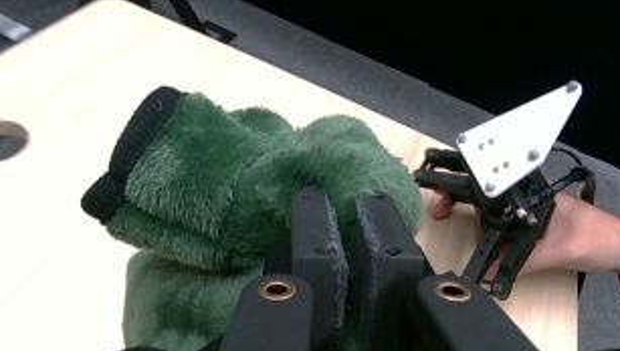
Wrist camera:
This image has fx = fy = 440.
Tell which is farther away: point (404, 113) or point (582, 237).
[a] point (404, 113) [b] point (582, 237)
a
Say how far point (562, 216) is from point (5, 89).
[a] 182 centimeters [b] 50 centimeters [c] 95 centimeters [d] 346 centimeters
b
How much distance separates the camera from point (606, 259)?
[a] 22 centimeters [b] 35 centimeters
b
